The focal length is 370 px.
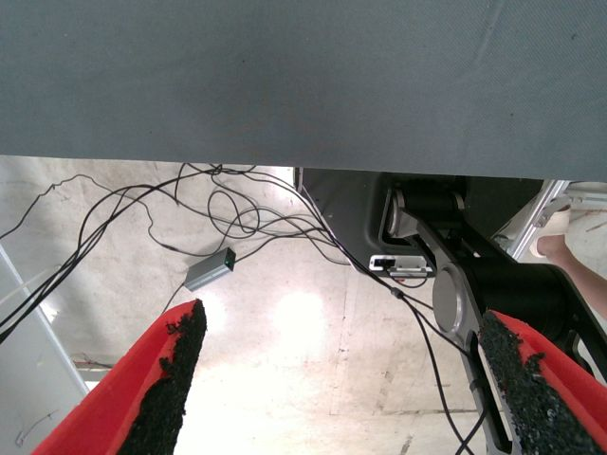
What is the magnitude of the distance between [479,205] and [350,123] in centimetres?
84.9

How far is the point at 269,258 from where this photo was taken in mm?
1485

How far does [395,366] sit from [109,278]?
1.479 metres

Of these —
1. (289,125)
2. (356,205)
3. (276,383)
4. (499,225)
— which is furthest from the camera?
(276,383)

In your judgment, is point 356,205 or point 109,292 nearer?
point 356,205

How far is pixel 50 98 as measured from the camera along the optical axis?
0.198 metres

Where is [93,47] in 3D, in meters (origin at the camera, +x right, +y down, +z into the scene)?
(-0.109, -0.093, 0.184)

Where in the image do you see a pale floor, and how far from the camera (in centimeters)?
(303, 379), 204.9 centimeters

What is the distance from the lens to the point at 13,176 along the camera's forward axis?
122.8cm

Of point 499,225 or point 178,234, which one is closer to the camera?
point 499,225

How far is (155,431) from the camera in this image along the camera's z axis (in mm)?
65

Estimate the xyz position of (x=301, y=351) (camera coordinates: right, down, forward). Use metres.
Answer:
(-0.044, 0.612, 1.880)

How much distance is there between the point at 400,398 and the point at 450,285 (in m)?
1.914

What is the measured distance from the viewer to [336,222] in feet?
3.169

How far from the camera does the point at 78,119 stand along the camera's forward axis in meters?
0.206

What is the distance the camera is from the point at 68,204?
4.255 feet

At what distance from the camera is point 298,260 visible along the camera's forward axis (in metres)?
1.493

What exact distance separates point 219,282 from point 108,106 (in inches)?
55.56
